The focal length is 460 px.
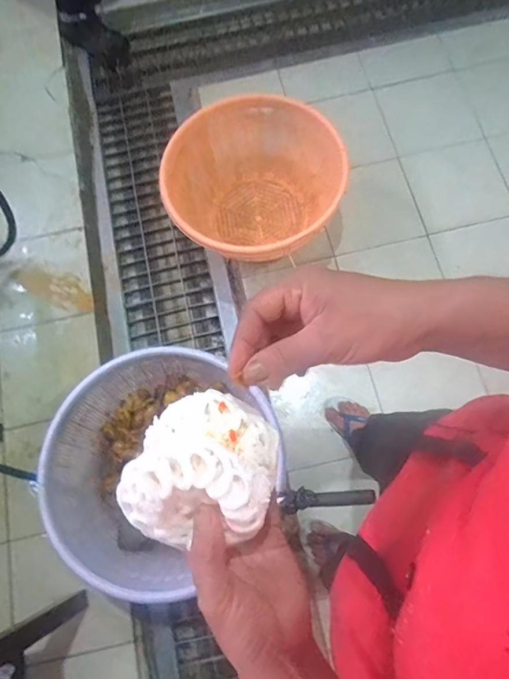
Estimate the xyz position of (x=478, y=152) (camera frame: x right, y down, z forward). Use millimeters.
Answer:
(724, -605, 1483)

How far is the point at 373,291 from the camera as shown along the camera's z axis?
0.296 metres

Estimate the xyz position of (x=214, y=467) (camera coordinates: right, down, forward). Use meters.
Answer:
(-0.026, 0.083, 0.300)

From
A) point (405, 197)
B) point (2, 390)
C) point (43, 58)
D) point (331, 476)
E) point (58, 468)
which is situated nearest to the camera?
point (58, 468)

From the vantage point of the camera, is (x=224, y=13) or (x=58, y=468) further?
(x=224, y=13)

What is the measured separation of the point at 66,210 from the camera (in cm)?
153.3

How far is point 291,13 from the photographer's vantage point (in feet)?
5.810

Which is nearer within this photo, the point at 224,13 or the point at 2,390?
the point at 2,390

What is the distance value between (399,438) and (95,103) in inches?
61.42

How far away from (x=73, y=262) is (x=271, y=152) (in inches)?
28.98

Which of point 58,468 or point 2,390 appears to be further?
point 2,390

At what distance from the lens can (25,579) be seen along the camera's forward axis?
1.231 metres

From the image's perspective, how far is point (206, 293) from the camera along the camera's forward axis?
1493 mm

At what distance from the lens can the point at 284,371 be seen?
0.305 meters

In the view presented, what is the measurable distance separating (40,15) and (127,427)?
1715 millimetres

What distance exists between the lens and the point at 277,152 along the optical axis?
1.489 m

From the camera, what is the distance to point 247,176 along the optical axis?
1.521 meters

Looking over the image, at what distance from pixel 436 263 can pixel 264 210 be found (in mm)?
571

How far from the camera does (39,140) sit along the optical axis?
1658 millimetres

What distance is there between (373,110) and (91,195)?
101.7 centimetres

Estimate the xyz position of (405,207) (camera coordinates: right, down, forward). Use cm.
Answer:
(51.4, -44.9, 156.7)

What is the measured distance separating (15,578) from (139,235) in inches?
42.41

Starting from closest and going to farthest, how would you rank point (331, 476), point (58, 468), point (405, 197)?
point (58, 468)
point (331, 476)
point (405, 197)
